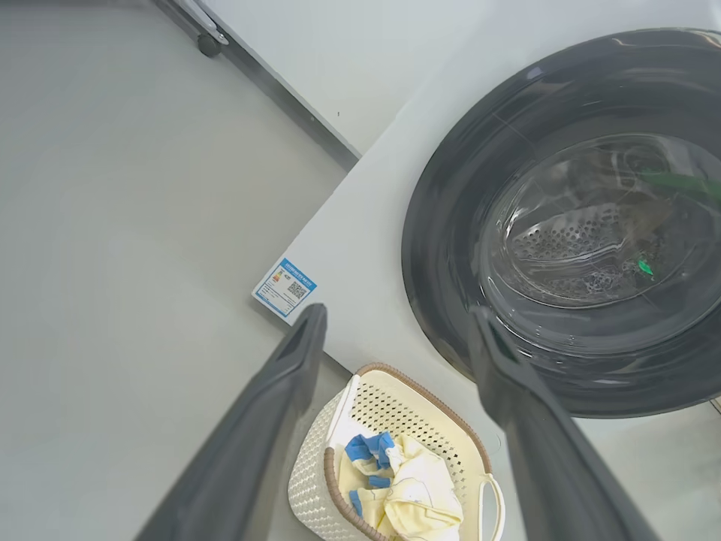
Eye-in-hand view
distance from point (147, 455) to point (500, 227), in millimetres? 517 mm
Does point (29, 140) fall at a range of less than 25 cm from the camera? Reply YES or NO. NO
